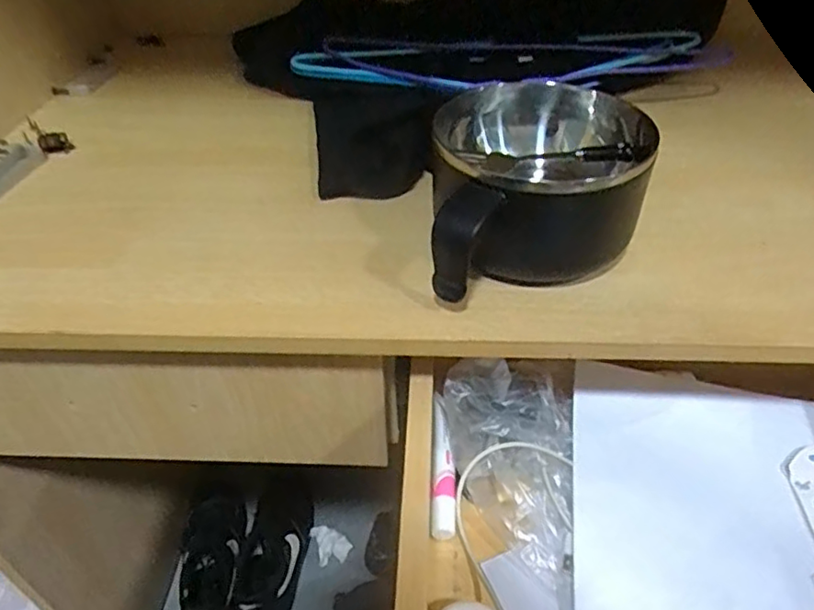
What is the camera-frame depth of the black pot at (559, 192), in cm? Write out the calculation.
Edges: (431, 158), (657, 158)
Actual size across the line of sight ~ 15.3 cm
Size in the image = 657 - 431 = 226 px
Focal length ~ 600 px
Depth = focal length * actual size / size in the image = 600 * 15.3 / 226 = 40.6 cm
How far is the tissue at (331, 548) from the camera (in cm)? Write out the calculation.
Edges: (327, 525), (338, 562)
Actual size across the line of sight ~ 6.7 cm
Size in the image = sqrt((338 - 327)**2 + (562 - 525)**2) = 39 px
Depth = focal length * actual size / size in the image = 600 * 6.7 / 39 = 103.1 cm
